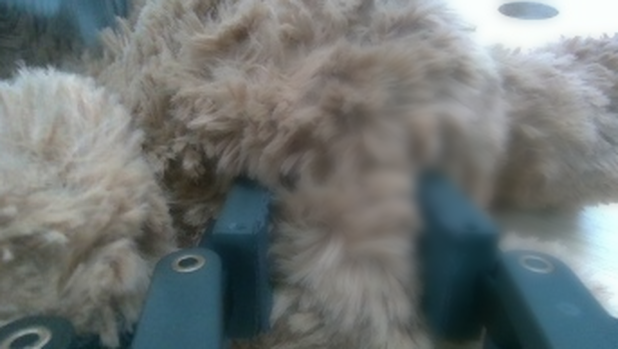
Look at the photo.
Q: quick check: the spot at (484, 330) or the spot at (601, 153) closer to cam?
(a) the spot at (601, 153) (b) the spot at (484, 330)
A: (b) the spot at (484, 330)
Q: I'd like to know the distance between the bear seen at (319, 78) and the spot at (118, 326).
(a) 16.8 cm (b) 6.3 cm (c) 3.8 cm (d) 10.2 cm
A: (b) 6.3 cm
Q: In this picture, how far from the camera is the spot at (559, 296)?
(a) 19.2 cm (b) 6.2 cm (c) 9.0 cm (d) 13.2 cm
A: (b) 6.2 cm
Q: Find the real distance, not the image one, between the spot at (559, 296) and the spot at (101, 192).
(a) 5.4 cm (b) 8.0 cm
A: (b) 8.0 cm
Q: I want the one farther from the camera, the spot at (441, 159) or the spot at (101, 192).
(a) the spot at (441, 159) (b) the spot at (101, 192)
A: (a) the spot at (441, 159)
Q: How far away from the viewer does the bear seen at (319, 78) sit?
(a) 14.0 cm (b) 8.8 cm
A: (b) 8.8 cm
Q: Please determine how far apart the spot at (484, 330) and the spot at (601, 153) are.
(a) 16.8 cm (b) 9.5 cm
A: (b) 9.5 cm
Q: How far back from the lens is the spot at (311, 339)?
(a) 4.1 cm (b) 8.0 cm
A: (b) 8.0 cm
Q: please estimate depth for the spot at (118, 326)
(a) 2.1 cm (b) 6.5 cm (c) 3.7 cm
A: (b) 6.5 cm
